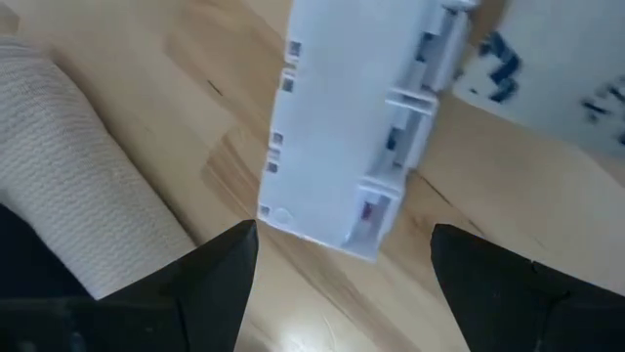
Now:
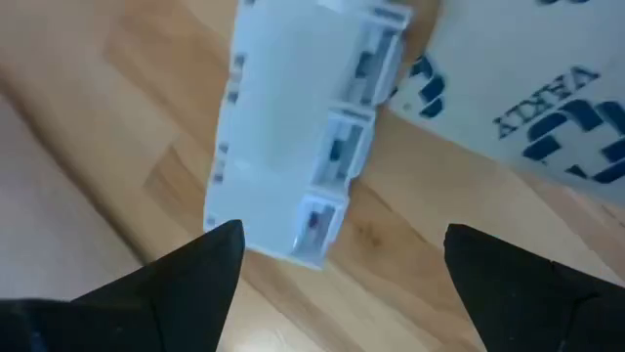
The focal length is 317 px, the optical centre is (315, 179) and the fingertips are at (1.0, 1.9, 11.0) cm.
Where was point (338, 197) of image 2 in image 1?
[393, 187]
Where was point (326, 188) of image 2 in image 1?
[381, 178]
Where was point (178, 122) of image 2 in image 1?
[232, 113]
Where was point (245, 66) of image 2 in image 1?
[301, 55]
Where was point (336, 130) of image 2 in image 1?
[393, 118]
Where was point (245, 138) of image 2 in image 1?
[296, 127]
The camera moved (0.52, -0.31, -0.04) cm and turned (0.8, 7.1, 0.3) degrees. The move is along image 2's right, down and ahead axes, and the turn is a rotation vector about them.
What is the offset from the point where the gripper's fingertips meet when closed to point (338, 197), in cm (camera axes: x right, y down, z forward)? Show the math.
Same point in image 1: (393, 187)
Lens distortion: small
Corrected for the turn = (393, 187) rotated by (-0.8, -7.1, -0.3) degrees = (352, 191)
Disparity in x = 352 - 338 = 14 px
Pixels from centre = 352 - 315 = 37 px
Depth = (focal length × move right - pixels from centre × move ahead) / disparity = (317 × 0.52 - 37 × (-0.04)) / 14 = (164.84 - (-1.48)) / 14 = 166.32 / 14 = 11.9 cm
Right of the camera = (x - centre x) × depth / focal length = (338 - 315) × 11.9 / 317 = 0.9 cm
Down from the camera = (y - centre y) × depth / focal length = (197 - 179) × 11.9 / 317 = 0.7 cm
From the fingertips = (right, down, depth) - fingertips = (0.9, 0.7, 11.9) - (1.0, 1.9, 11.0) = (-0.1, -1.2, 0.9) cm
Would the fingertips close on that exact spot? maybe
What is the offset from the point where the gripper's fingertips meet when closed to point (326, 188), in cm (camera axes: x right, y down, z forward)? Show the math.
Same point in image 1: (381, 178)
Lens distortion: small
Corrected for the turn = (381, 178) rotated by (-0.8, -7.1, -0.3) degrees = (341, 182)
Disparity in x = 341 - 326 = 15 px
Pixels from centre = 341 - 315 = 26 px
Depth = (focal length × move right - pixels from centre × move ahead) / disparity = (317 × 0.52 - 26 × (-0.04)) / 15 = (164.84 - (-1.04)) / 15 = 165.88 / 15 = 11.1 cm
Right of the camera = (x - centre x) × depth / focal length = (326 - 315) × 11.1 / 317 = 0.4 cm
Down from the camera = (y - centre y) × depth / focal length = (188 - 179) × 11.1 / 317 = 0.3 cm
From the fingertips = (right, down, depth) - fingertips = (0.4, 0.3, 11.1) - (1.0, 1.9, 11.0) = (-0.6, -1.6, 0.1) cm
Would the fingertips close on that exact spot? maybe
